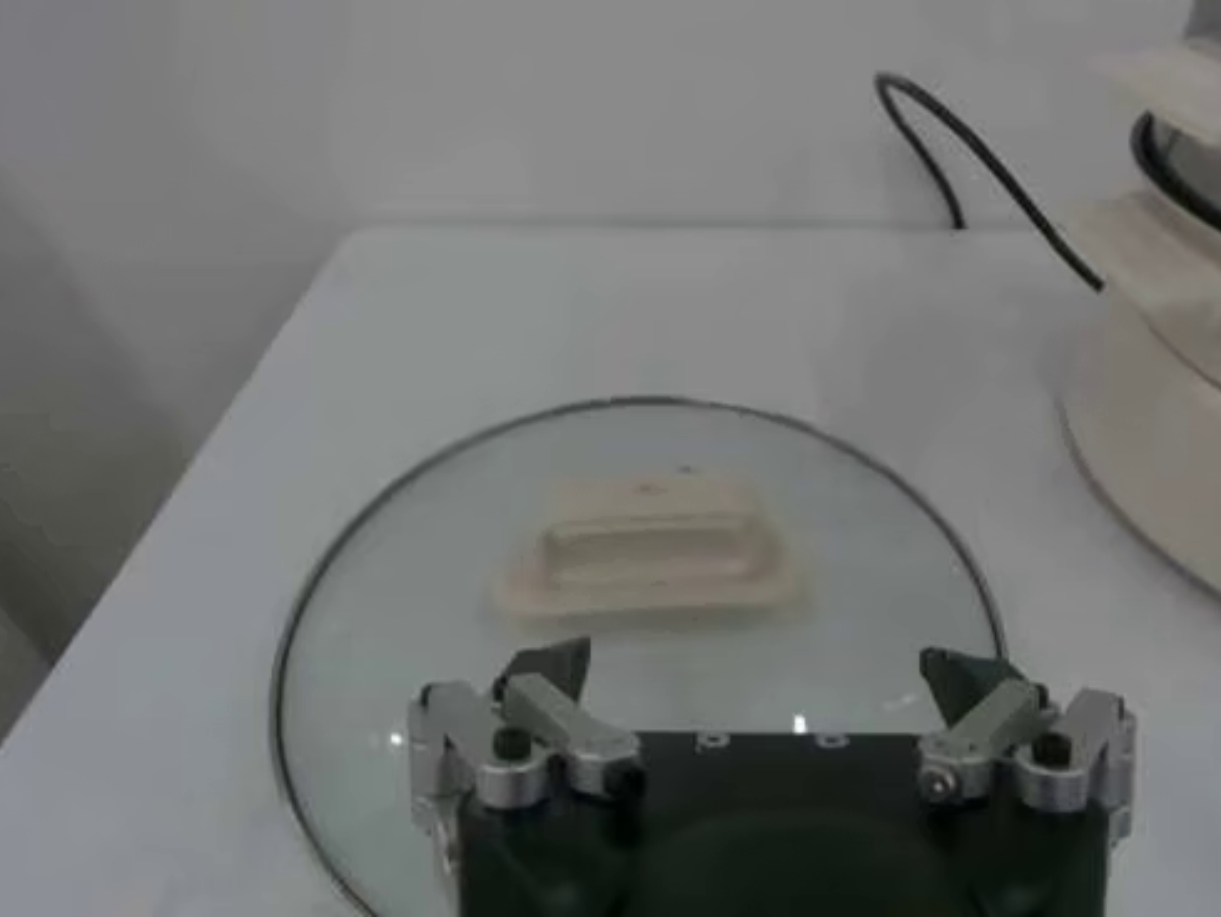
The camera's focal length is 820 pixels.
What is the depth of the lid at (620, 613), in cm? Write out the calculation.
Actual size: about 29.1 cm
Opposite edges: (274, 742), (923, 501)
Apparent size = sqrt((923 - 274)^2 + (742 - 501)^2) = 692 px
Distance from the camera = focal length * actual size / apparent size = 820 * 29.1 / 692 = 34.5 cm
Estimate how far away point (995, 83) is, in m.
0.567
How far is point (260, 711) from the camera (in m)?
0.304
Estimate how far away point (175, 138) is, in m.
0.545
